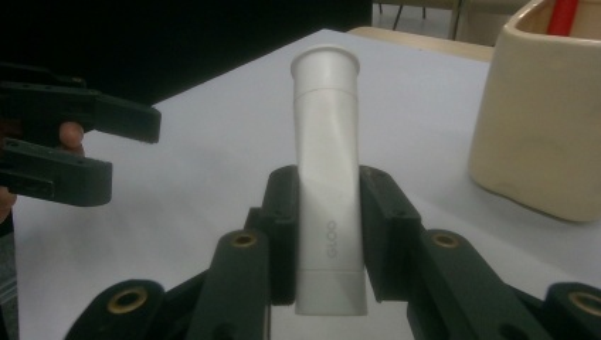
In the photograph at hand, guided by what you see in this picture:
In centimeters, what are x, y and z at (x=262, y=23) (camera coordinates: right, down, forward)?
(-13.3, -52.9, 110.6)

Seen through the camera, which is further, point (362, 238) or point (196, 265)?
point (196, 265)

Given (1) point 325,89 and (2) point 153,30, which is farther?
(2) point 153,30

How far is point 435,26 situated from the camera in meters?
2.144

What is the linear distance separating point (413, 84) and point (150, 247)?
317 mm

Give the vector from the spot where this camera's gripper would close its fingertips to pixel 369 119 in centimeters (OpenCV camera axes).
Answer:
(6.2, -5.8, 20.4)

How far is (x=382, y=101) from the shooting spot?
34.0 cm

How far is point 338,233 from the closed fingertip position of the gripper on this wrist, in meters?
0.037

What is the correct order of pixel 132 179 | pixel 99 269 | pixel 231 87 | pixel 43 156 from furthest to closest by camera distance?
pixel 231 87 → pixel 132 179 → pixel 99 269 → pixel 43 156

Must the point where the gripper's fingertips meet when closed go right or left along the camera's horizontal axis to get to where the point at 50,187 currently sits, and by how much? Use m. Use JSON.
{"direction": "left", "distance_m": 0.116}

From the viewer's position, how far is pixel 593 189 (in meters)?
0.167

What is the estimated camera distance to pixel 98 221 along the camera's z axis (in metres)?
0.259

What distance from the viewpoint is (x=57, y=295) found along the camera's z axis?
210mm

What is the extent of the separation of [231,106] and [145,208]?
0.169m

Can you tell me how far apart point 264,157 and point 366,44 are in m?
0.286

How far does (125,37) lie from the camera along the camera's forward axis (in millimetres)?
784

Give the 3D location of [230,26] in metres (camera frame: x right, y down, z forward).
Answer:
(-0.229, -0.473, 1.010)

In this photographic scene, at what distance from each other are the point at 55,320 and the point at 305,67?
0.744 ft

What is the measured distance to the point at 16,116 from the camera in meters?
0.178

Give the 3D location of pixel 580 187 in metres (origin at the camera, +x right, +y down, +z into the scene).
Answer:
(0.156, 0.010, 0.170)

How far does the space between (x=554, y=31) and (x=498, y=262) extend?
0.143 m

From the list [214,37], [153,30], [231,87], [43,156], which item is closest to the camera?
[43,156]

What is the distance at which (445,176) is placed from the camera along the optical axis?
0.242 metres

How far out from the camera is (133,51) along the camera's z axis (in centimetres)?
81.2

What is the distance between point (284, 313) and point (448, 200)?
0.458 ft

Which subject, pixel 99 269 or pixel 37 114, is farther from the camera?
pixel 99 269

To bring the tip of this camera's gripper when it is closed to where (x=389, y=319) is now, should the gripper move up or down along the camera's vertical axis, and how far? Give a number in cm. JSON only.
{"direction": "down", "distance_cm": 7.5}
